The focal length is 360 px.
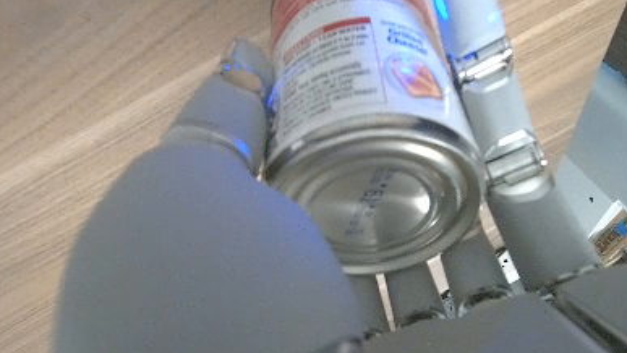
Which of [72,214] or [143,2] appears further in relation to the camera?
[72,214]

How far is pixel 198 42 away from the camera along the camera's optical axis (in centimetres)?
23.8

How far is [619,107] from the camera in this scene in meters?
1.636

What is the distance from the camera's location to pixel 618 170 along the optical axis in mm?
1481

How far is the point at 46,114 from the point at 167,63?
79mm

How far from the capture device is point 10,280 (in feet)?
0.992

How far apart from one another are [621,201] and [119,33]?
1.808 meters

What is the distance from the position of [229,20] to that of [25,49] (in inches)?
4.34

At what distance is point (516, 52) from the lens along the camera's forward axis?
0.343m

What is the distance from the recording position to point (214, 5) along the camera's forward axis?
228 millimetres

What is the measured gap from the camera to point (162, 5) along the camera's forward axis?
0.719 feet

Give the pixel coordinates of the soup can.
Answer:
(365, 114)

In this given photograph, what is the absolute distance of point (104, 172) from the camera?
27.1cm

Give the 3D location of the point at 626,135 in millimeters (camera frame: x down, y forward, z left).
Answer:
(-160, 1558, -1367)

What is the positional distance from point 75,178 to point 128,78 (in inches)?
3.38

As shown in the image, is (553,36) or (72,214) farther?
(553,36)

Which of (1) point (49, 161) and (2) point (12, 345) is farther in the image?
(2) point (12, 345)

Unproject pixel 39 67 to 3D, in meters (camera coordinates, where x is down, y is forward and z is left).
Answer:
(-0.054, 0.216, 0.153)
